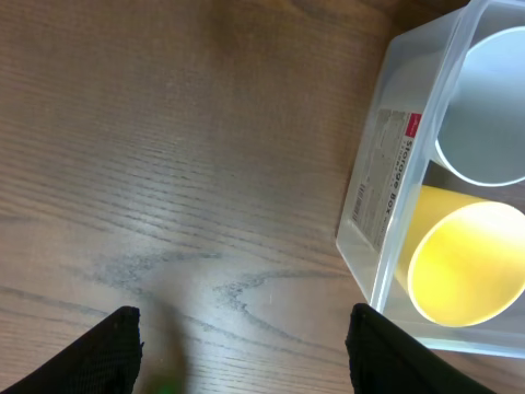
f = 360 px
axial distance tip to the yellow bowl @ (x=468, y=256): 11.5 cm
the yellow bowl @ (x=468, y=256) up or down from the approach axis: down
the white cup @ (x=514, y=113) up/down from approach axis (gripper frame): up: 2.5 cm
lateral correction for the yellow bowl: right
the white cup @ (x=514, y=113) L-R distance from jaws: right: 16.7 cm
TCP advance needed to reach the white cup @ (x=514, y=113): 14.0 cm
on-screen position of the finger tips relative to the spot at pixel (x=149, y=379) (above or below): above
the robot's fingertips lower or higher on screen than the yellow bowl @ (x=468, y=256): lower
